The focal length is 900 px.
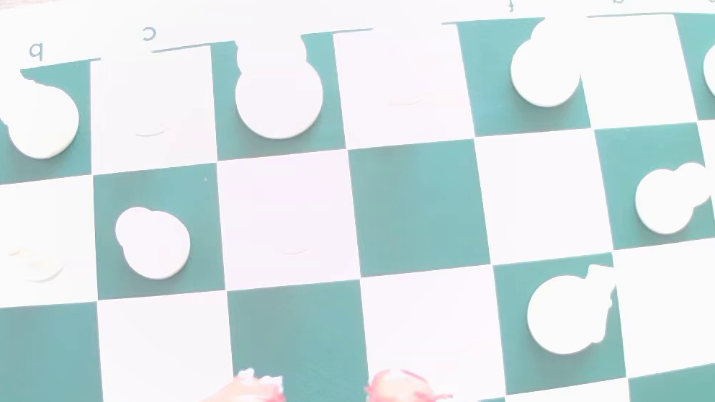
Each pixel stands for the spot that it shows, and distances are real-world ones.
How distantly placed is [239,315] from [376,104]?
0.073 meters

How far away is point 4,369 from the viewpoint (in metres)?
0.241

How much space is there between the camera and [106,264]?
249 mm

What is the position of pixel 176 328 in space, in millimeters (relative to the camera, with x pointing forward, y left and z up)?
(245, 50, -36)

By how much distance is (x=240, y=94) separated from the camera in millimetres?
257

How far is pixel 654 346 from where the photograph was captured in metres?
0.246

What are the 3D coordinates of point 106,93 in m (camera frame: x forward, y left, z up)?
(0.261, 0.076, 0.033)

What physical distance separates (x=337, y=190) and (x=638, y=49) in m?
0.108

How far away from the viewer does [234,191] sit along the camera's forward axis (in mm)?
254

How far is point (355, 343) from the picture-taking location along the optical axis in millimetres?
245

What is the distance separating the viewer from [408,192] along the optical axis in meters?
0.255

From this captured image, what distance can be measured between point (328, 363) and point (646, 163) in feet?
0.372

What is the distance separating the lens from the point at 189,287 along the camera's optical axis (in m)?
0.247

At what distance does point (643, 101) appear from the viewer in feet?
0.865

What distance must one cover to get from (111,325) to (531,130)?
13.5 centimetres

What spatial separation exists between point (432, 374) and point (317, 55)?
0.328ft

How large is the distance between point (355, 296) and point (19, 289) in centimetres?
9.9

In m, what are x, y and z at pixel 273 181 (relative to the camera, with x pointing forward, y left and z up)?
(0.255, 0.024, 0.005)
